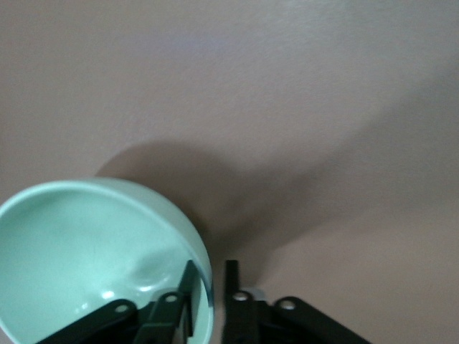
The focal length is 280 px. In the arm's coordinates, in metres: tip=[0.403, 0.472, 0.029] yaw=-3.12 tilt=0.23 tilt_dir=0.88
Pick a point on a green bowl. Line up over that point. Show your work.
Green bowl: at (87, 244)
Where the gripper would land: (213, 274)
Error right in the image ~ -0.089 m
Error up in the image ~ 0.007 m
Image right, in the arm's axes = (cos(yaw), sin(yaw)) = (cos(-3.12), sin(-3.12)) = (-1.000, -0.022)
Image up, in the arm's axes = (-sin(yaw), cos(yaw)) = (0.022, -1.000)
Move = error right * image right + error up * image up = -0.089 * (-1.000, -0.022) + 0.007 * (0.022, -1.000) = (0.089, -0.005) m
Goal = tip + move = (0.403, 0.472) + (0.089, -0.005) = (0.492, 0.467) m
Distance to move = sqrt(0.089**2 + (-0.005)**2) = 0.089 m
Lined up before the move (within 0.02 m)? 0.089 >= 0.02, so no
